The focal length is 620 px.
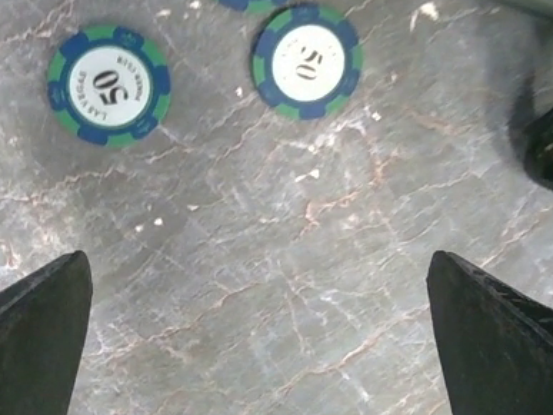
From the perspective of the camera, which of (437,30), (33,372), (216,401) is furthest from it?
(216,401)

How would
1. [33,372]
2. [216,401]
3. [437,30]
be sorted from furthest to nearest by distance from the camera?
[216,401] > [437,30] > [33,372]

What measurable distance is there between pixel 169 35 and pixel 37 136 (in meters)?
0.056

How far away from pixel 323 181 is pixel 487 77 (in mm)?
75

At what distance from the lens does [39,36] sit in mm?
195

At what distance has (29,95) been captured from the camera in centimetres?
20.0

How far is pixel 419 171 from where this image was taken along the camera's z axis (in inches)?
9.65

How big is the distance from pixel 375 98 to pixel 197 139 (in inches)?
2.66

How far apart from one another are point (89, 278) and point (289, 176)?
10.2 centimetres

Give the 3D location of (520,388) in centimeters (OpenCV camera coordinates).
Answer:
(3.8, 2.8, 9.7)

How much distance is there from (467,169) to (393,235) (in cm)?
4.0

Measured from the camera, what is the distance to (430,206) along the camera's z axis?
25.2 cm

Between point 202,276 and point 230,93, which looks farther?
point 202,276

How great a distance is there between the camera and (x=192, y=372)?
252 mm

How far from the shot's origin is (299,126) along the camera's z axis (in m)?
0.227

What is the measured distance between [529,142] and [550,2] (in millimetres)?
69

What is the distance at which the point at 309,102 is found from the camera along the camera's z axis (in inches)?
8.71

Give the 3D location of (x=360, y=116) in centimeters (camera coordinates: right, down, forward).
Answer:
(3.2, -3.4, 23.2)

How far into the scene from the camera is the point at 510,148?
0.252m

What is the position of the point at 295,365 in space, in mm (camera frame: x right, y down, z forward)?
(8, 66, 263)

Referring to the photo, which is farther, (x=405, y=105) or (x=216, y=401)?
(x=216, y=401)

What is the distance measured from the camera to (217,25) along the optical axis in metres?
0.207

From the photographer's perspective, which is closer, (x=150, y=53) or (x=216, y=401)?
(x=150, y=53)
